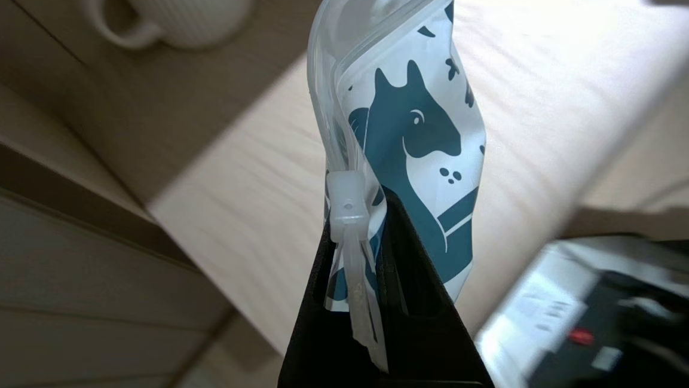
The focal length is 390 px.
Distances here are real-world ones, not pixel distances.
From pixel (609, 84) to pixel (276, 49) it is 21.7 cm.
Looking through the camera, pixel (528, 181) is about 22.6 cm away.
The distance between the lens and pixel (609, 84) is 24.4 cm.
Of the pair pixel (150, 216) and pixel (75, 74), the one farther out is pixel (75, 74).
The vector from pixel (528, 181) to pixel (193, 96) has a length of 22.5 cm.
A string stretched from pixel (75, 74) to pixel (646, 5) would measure 39.6 cm.
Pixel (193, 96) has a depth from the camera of 27.1 cm.
